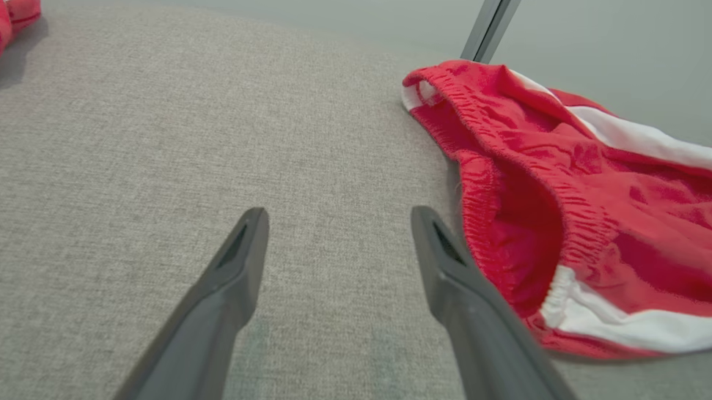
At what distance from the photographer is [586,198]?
0.146 metres

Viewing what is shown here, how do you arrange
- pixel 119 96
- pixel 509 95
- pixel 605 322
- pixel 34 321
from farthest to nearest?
pixel 509 95 → pixel 119 96 → pixel 605 322 → pixel 34 321

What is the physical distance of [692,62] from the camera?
71.8cm

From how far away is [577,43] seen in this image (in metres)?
0.697

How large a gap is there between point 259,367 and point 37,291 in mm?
88

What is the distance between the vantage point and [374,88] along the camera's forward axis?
28.3 cm

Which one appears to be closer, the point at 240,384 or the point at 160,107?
the point at 240,384

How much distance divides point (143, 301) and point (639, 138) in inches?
12.48

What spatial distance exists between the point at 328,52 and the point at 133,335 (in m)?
0.274

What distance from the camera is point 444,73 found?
0.238 meters

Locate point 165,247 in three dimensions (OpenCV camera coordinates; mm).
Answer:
(-81, 20, 150)

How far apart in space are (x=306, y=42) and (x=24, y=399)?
12.43 inches

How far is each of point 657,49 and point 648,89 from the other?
0.306 ft

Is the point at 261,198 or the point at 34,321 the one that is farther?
the point at 261,198

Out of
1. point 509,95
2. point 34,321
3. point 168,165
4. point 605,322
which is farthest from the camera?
point 509,95

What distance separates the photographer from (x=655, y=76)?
74.1 centimetres

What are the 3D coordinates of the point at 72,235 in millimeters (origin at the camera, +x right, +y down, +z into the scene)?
(-118, 15, 144)

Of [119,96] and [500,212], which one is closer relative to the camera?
[500,212]

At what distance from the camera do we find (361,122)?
9.46 inches

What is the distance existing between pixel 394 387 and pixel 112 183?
0.154 metres

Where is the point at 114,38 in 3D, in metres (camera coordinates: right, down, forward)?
(-0.186, -0.125, 0.265)

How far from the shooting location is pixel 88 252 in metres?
0.141

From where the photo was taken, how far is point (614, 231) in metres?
0.139
